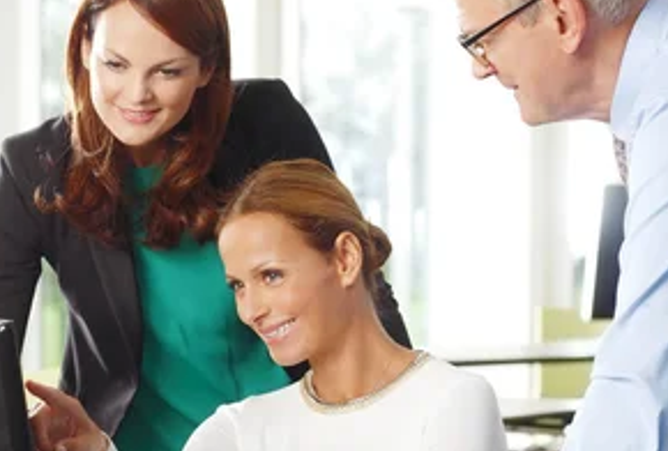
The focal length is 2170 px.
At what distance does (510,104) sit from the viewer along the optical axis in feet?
27.3

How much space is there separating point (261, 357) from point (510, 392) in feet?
18.3

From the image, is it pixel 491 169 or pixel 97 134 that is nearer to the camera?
pixel 97 134

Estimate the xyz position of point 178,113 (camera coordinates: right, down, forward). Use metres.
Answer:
(-0.19, -0.14, 2.69)

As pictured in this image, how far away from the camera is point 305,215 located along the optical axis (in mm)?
2492

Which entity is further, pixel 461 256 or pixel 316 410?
pixel 461 256

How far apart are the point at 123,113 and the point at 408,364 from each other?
48 cm

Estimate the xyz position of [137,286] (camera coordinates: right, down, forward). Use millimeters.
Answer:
(-258, 80, 2858)

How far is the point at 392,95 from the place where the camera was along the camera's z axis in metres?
8.81

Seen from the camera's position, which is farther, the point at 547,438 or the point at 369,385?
the point at 547,438

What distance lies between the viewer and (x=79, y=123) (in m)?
2.80

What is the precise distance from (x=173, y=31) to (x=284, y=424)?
0.50m

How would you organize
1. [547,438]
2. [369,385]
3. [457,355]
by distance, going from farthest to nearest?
[547,438]
[457,355]
[369,385]

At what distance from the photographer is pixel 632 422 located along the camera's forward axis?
185 cm

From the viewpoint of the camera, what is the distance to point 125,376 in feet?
9.55

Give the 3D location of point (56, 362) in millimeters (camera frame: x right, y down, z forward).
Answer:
(-1223, 605, 9598)

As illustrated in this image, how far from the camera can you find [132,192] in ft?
9.33

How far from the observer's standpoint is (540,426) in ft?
18.1

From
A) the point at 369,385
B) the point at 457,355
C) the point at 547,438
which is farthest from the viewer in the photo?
the point at 547,438

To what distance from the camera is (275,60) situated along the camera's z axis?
29.3 feet

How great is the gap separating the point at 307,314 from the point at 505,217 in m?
6.04

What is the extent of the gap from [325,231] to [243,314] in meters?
0.13

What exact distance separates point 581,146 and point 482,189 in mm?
422
